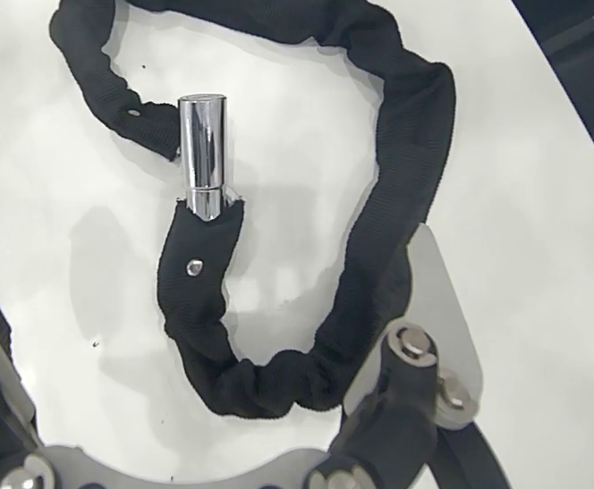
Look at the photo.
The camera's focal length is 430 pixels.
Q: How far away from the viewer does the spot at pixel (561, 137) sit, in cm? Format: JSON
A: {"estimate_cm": 21.2}
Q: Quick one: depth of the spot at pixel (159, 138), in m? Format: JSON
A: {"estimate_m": 0.169}
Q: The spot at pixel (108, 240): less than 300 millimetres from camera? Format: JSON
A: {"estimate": true}
